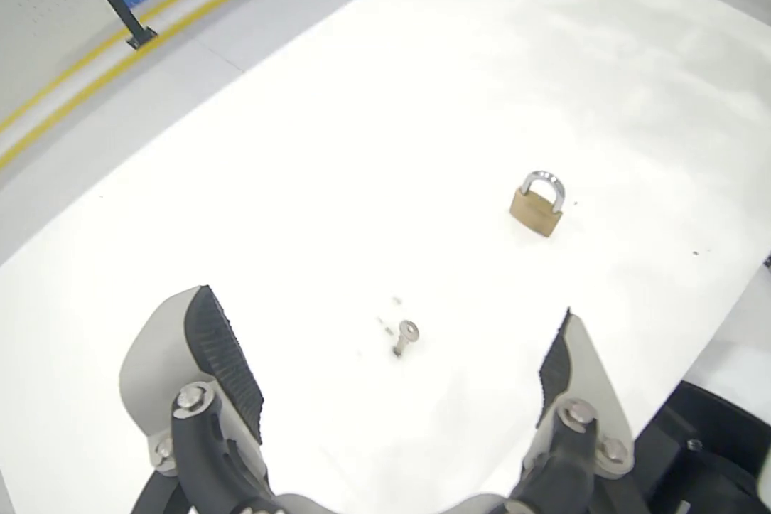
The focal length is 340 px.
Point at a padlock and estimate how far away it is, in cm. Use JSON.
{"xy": [538, 206], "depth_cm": 28.9}
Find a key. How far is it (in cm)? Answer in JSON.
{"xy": [403, 335], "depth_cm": 28.9}
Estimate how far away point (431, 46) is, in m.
0.424
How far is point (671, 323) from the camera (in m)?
0.275
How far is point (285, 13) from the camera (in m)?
1.506
